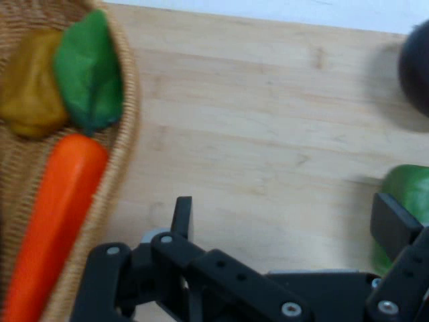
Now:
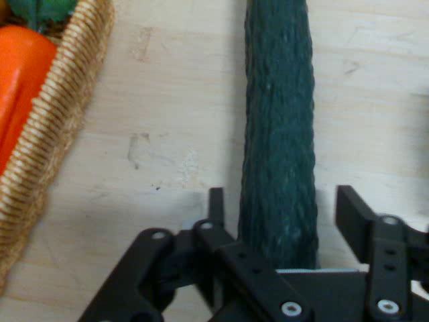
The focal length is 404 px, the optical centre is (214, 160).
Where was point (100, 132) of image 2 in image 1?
[129, 201]
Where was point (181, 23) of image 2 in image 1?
[187, 124]
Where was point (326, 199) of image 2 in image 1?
[282, 253]
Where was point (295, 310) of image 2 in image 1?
on the gripper
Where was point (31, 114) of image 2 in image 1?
[92, 205]
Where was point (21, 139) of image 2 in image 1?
[85, 220]
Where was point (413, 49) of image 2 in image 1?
[346, 147]
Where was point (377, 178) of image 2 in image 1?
[317, 238]
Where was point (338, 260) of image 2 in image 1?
hidden
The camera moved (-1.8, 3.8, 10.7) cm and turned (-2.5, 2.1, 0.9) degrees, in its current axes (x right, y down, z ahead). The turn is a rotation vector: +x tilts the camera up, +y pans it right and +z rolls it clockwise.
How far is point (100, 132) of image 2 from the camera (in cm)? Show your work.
Match in image 1: (129, 201)
Lens distortion: small
Corrected for the turn = (129, 201) rotated by (2.5, -2.1, -0.9) degrees = (114, 185)
Shift in y = 185 − 132 = 53 px
Pixels from centre = 185 − 160 = 25 px
Depth = (focal length × move down − pixels from centre × move ahead) ÷ shift = (404 × 3.8 − 25 × 10.7) ÷ 53 = (1535.2 − 267.5) ÷ 53 = 1267.7 ÷ 53 = 23.9 cm
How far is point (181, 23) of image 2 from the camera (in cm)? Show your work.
Match in image 1: (187, 124)
Lens distortion: small
Corrected for the turn = (187, 124) rotated by (2.5, -2.1, -0.9) degrees = (171, 107)
Shift in y = 107 − 23 = 84 px
Pixels from centre = 107 − 160 = -53 px
Depth = (focal length × move down − pixels from centre × move ahead) ÷ shift = (404 × 3.8 − (-53) × 10.7) ÷ 84 = (1535.2 − (-567.1)) ÷ 84 = 2102.3 ÷ 84 = 25.0 cm
